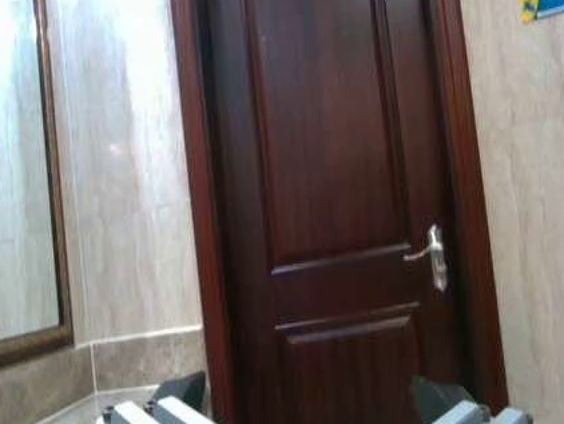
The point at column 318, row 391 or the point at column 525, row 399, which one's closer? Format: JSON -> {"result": "point at column 525, row 399"}
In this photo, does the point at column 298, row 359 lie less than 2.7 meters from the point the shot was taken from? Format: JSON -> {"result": true}
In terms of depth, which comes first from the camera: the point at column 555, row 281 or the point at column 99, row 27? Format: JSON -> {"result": "point at column 555, row 281"}
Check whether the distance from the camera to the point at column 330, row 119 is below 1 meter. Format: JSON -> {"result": false}
